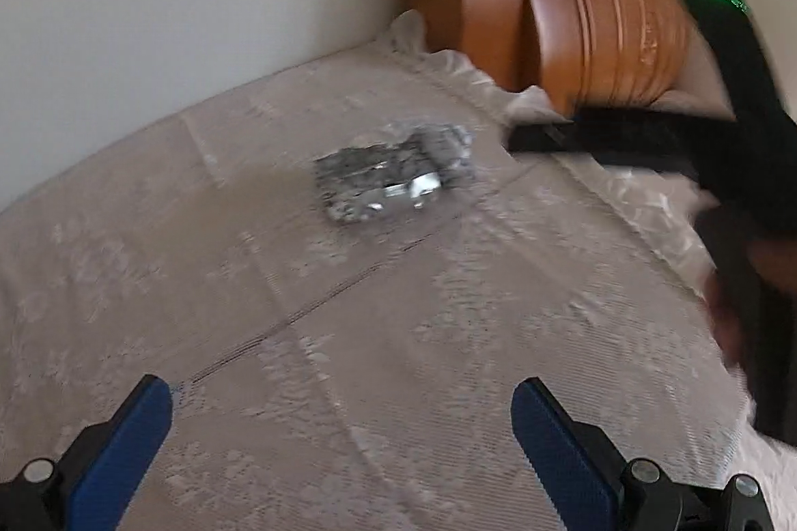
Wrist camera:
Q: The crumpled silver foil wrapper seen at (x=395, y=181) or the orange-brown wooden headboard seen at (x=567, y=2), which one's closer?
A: the crumpled silver foil wrapper
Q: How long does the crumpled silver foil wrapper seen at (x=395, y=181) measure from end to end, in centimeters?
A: 11.5 cm
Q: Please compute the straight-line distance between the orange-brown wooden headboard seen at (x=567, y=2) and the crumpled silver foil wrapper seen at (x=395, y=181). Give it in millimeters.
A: 530 mm
